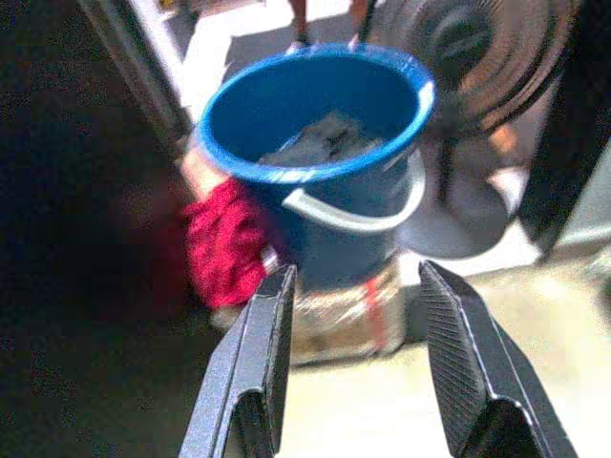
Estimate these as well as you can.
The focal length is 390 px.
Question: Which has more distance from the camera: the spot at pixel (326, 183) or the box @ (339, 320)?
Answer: The box @ (339, 320) is the more distant one.

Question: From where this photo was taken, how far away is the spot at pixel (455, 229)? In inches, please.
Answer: Around 38.5 inches.

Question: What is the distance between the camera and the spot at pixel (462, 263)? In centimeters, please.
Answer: Close to 94.2 centimeters.

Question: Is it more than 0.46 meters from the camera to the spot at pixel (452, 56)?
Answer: yes

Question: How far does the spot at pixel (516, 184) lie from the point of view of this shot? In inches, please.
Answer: Roughly 41.0 inches.

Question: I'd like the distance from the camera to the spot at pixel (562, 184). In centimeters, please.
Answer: Roughly 80.4 centimeters.

